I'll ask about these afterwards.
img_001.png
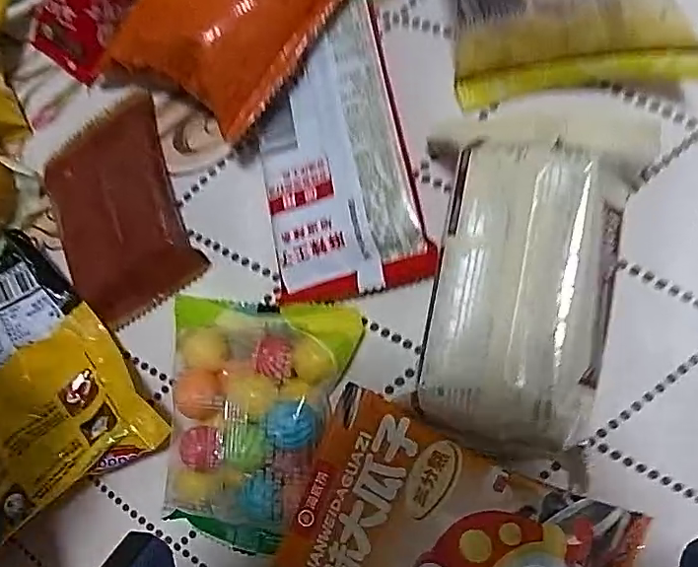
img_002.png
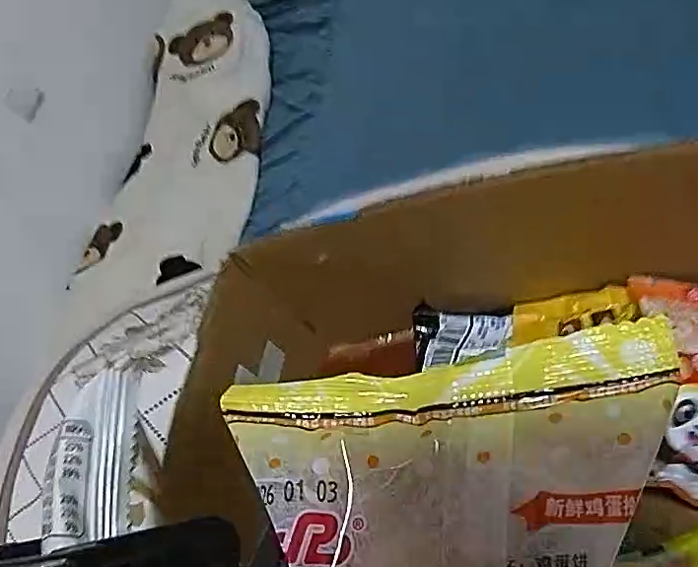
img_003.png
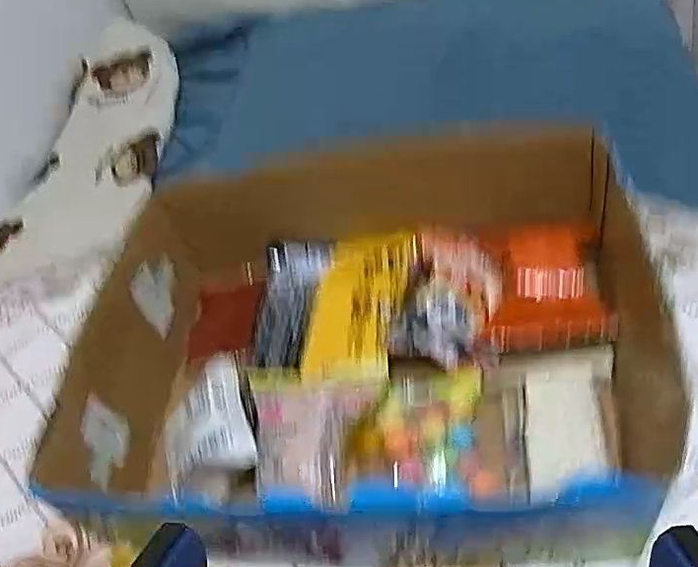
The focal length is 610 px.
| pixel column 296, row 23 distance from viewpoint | 152.3 centimeters |
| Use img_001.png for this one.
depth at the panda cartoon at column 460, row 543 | 15.5 centimeters |
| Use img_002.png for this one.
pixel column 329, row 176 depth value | 101.9 centimeters |
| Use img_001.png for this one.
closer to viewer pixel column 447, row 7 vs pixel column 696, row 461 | Pixel column 696, row 461 |
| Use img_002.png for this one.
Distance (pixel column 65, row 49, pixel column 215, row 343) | 116.1 centimeters |
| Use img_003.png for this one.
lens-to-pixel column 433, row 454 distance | 32.2 centimeters |
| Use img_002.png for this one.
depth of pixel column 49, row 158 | 111.6 centimeters |
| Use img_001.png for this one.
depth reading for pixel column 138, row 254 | 20.0 centimeters |
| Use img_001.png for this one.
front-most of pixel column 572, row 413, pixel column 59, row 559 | Pixel column 572, row 413 |
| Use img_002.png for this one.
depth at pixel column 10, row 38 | 105.0 centimeters |
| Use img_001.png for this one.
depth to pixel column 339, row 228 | 18.5 centimeters |
